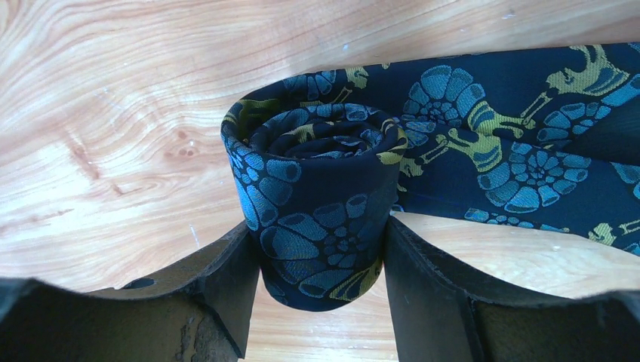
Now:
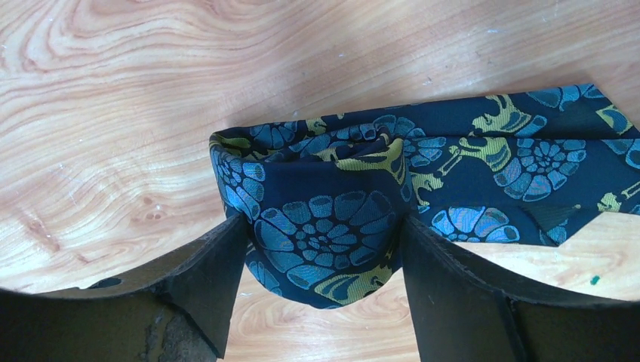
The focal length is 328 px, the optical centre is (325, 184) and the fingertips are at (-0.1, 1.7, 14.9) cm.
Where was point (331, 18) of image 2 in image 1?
out of view
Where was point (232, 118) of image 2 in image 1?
[277, 48]
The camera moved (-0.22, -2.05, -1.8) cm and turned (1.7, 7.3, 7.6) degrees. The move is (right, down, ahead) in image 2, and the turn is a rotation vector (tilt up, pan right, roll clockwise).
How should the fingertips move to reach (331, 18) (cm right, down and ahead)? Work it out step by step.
Same point in image 1: out of view, so can't triangulate
Estimated depth ≈ 14.3 cm
Right of the camera = (x − centre x) × depth / focal length = (331 − 325) × 14.3 / 328 = 0.3 cm
Down from the camera = (y − centre y) × depth / focal length = (18 − 184) × 14.3 / 328 = -7.2 cm
Offset = (right, down, depth) − fingertips = (0.3, -7.2, 14.3) − (-0.1, 1.7, 14.9) = (0.4, -8.9, -0.6) cm
Is that point where the fingertips would close? no
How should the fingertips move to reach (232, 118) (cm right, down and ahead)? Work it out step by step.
Same point in image 1: (277, 48)
Lens distortion: small
Without the rotation = (277, 48) rotated by (-1.7, -7.3, -7.6) degrees = (217, 66)
Parallax in y = 66 − 118 = -52 px
Pixels from centre = 66 − 184 = -118 px
Depth = (focal length × move down − pixels from centre × move ahead) / parallax = (328 × (-2.05) − (-118) × (-1.8)) / (-52) = (-672.4 − 212.4) / (-52) = -884.8 / (-52) = 17.0 cm
Right of the camera = (x − centre x) × depth / focal length = (232 − 325) × 17.0 / 328 = -4.8 cm
Down from the camera = (y − centre y) × depth / focal length = (118 − 184) × 17.0 / 328 = -3.4 cm
Offset = (right, down, depth) − fingertips = (-4.8, -3.4, 17.0) − (-0.1, 1.7, 14.9) = (-4.7, -5.1, 2.1) cm
Is that point where the fingertips would close? no
